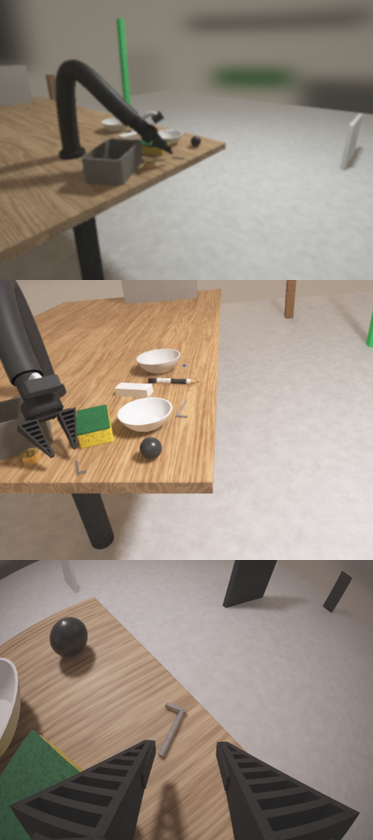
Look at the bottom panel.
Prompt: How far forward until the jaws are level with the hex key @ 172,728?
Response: Approx. 3.5 cm.

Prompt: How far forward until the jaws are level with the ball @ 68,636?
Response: Approx. 5.7 cm.

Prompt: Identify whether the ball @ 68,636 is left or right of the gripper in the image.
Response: Should be left.

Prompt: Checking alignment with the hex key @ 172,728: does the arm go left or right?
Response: Easy: left.

